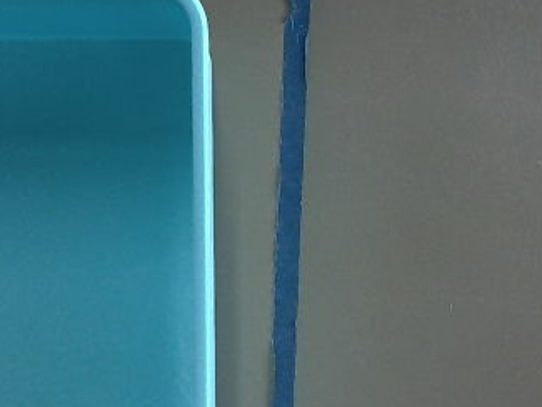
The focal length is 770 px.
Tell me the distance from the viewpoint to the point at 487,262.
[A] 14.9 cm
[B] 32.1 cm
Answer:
B
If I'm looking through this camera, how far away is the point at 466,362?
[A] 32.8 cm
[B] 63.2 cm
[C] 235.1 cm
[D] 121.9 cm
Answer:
A
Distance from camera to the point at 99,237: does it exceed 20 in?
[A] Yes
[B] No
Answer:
B
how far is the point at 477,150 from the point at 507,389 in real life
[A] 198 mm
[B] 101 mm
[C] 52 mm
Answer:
B
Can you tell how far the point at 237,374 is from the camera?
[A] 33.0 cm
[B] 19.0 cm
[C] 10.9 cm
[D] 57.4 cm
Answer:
A
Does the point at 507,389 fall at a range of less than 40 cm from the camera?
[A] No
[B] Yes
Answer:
B
